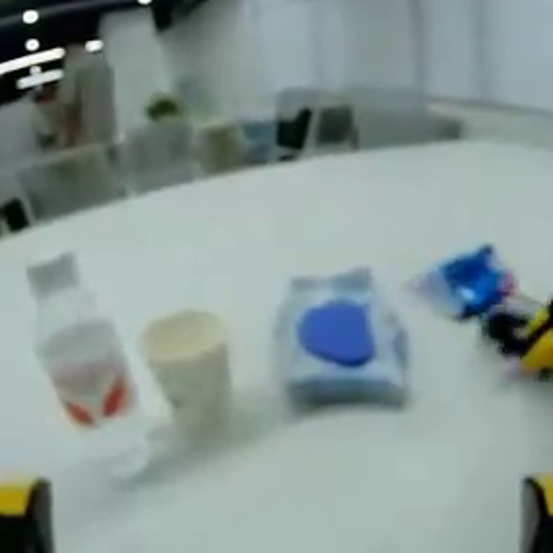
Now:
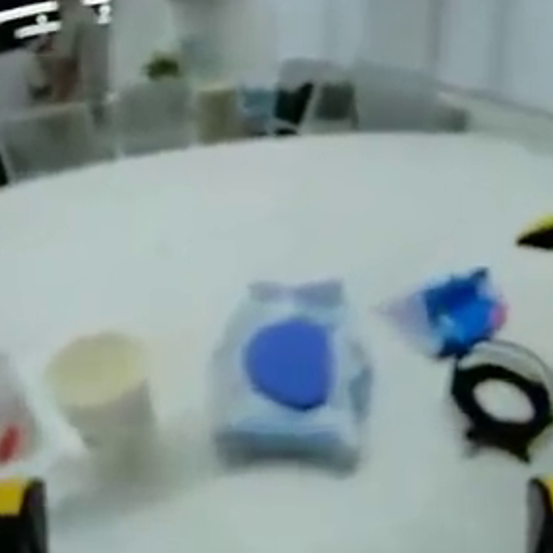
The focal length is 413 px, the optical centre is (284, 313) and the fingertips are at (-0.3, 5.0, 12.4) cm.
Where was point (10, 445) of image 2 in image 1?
[116, 401]
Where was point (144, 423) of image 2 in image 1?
[226, 382]
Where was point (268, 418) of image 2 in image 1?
[327, 372]
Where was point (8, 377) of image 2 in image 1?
[114, 343]
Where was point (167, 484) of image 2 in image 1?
[245, 435]
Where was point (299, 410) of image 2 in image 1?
[351, 365]
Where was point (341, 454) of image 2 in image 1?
[392, 394]
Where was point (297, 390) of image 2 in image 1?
[347, 351]
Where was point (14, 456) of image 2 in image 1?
[118, 412]
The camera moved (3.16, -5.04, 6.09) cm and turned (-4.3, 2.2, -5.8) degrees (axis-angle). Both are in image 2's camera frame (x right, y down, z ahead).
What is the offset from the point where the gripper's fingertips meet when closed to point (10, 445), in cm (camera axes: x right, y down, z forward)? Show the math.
Same point in image 1: (116, 401)
Lens distortion: too large to triangulate
Depth ≈ 19.0 cm
Right of the camera ≈ -15.7 cm
Down from the camera ≈ 7.6 cm
Offset = (right, down, depth) - fingertips = (-15.7, 7.6, 19.0) - (-0.3, 5.0, 12.4) = (-15.4, 2.6, 6.6) cm
Between the fingers? no
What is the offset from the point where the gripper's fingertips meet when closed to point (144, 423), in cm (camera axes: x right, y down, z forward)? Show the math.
Same point in image 1: (226, 382)
Lens distortion: too large to triangulate
Depth ≈ 26.1 cm
Right of the camera ≈ -9.5 cm
Down from the camera ≈ 7.4 cm
Offset = (right, down, depth) - fingertips = (-9.5, 7.4, 26.1) - (-0.3, 5.0, 12.4) = (-9.2, 2.4, 13.7) cm
Between the fingers? no
